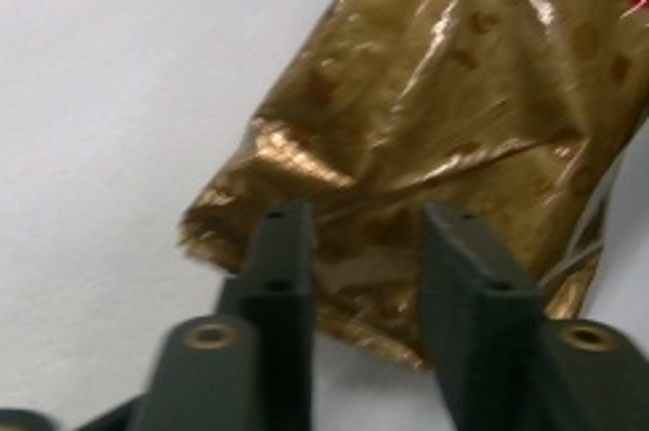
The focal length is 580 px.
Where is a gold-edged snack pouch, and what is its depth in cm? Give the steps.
Location: (469, 86)
Edge pixels: (317, 29), (613, 174)
Apparent size = sqrt((613 - 317)^2 + (174 - 29)^2) = 330 px
Physical size ≈ 7.1 cm
Distance from the camera = focal length * physical size / apparent size = 580 * 7.1 / 330 = 12.5 cm
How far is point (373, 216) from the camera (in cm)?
11.9
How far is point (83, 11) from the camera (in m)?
0.212
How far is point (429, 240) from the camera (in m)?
0.102
